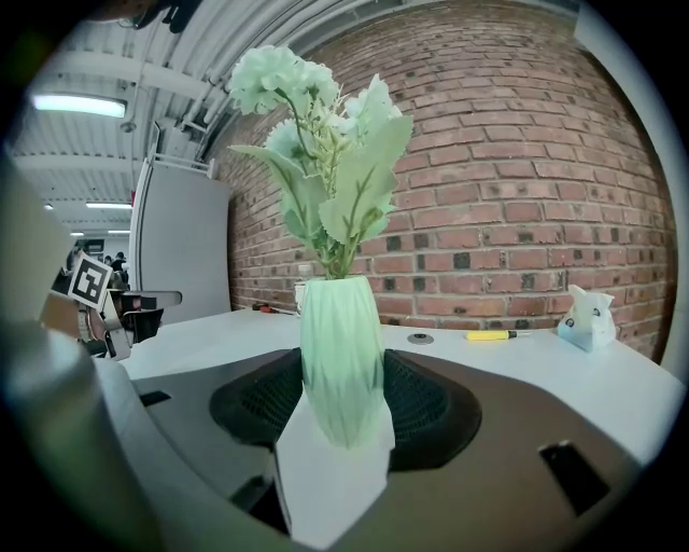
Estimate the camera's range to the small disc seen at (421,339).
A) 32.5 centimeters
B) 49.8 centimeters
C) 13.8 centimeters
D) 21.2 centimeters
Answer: A
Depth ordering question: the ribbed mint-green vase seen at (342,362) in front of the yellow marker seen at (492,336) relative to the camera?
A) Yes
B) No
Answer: A
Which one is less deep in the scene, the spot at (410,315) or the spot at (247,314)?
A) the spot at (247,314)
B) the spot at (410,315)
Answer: B
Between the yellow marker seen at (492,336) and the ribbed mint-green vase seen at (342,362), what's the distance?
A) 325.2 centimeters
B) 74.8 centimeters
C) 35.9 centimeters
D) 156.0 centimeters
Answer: C
